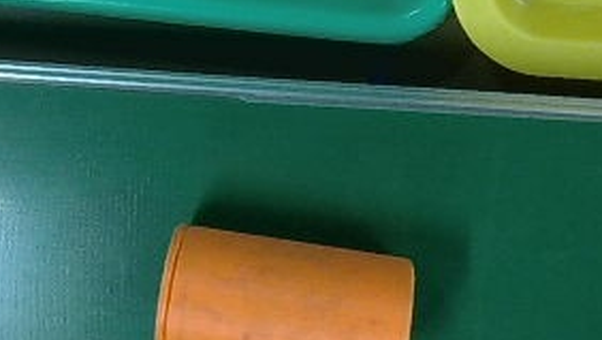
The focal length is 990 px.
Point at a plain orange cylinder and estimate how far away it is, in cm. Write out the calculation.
Pixel: (257, 304)
Opposite edges: (160, 290), (411, 329)
Apparent span = √((411 - 160)² + (329 - 290)²) = 254 px
Physical span ≈ 8.0 cm
Distance from the camera = focal length × physical span / apparent span = 990 × 8.0 / 254 = 31.2 cm
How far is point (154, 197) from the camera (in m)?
0.341
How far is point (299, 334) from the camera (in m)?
0.315
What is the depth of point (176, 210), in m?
0.342
